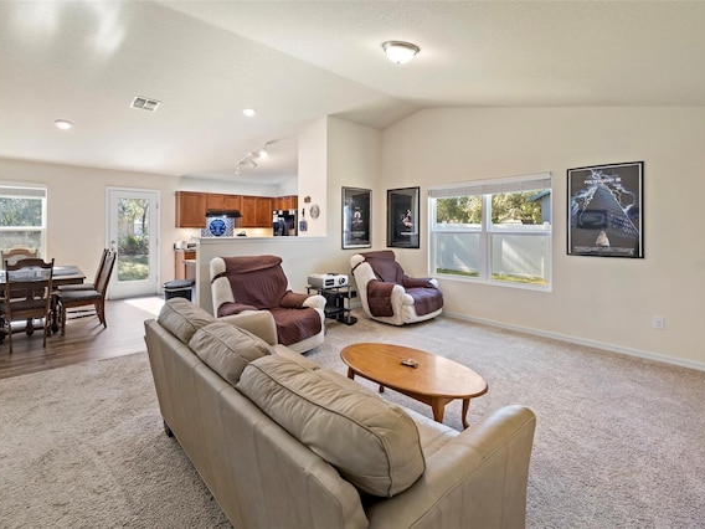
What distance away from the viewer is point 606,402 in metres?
2.76

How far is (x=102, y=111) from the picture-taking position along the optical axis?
13.8ft

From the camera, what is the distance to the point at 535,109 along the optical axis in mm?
4450

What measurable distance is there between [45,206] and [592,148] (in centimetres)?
783

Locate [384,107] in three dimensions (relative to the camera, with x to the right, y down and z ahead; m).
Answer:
(0.45, -2.27, 5.30)

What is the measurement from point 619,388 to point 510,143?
3.05 metres

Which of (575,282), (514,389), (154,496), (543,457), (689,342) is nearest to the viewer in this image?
(154,496)

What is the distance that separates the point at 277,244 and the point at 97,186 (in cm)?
384

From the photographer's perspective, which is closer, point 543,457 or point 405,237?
point 543,457

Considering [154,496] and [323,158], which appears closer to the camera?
[154,496]

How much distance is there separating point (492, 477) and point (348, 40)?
10.8 ft

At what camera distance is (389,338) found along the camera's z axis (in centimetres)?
431

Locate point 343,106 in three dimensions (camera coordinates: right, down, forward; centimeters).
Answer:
(-14, -219, 504)

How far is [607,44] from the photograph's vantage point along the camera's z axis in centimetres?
248

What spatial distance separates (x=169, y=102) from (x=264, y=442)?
4.44 metres

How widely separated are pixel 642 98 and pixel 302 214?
430 centimetres

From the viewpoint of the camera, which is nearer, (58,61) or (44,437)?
(44,437)

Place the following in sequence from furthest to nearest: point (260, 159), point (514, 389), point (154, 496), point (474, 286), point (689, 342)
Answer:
1. point (260, 159)
2. point (474, 286)
3. point (689, 342)
4. point (514, 389)
5. point (154, 496)

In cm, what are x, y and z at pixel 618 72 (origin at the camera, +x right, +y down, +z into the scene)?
(208, -150, 292)

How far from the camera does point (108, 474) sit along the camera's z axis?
6.12 ft

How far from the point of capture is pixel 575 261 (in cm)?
425

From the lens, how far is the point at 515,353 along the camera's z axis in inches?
151

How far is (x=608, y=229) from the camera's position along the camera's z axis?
397 centimetres
